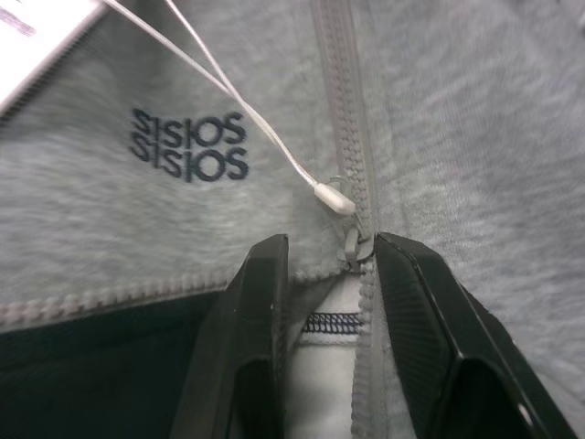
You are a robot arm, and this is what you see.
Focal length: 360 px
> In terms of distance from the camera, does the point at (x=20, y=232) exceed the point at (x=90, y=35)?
nope
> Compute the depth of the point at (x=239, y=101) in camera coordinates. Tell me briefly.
It's about 4.3 inches away.
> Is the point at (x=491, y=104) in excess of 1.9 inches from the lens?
yep
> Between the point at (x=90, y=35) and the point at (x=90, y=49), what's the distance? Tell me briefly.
Estimated: 0.3 inches.
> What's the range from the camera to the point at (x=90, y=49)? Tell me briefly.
Depth: 3.8 inches.
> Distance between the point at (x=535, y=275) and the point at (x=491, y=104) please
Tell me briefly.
Approximately 1.8 inches.
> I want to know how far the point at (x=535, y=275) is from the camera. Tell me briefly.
The point at (x=535, y=275) sits about 3.4 inches away.
